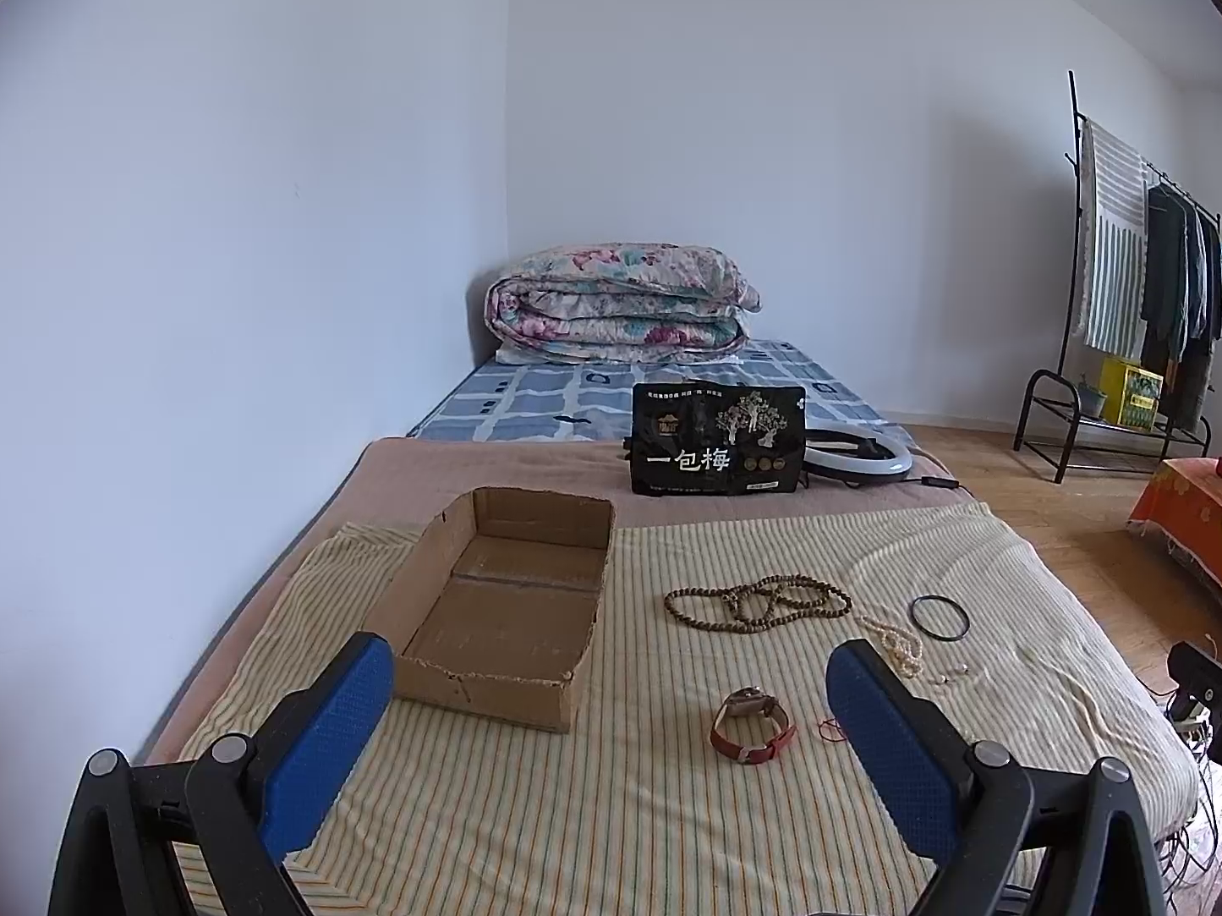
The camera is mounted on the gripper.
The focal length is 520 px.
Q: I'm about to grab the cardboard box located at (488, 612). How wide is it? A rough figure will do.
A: 18 cm
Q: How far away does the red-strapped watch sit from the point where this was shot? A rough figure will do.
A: 36 cm
